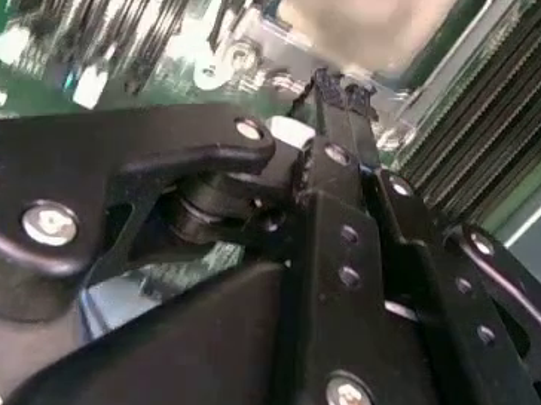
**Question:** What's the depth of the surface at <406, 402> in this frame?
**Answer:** Approx. 7.6 centimetres.

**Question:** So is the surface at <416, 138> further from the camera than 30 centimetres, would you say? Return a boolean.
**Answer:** False

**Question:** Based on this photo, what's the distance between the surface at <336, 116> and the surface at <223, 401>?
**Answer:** Approx. 9.6 centimetres.

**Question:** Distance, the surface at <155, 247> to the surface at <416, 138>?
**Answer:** Approx. 11.3 centimetres.

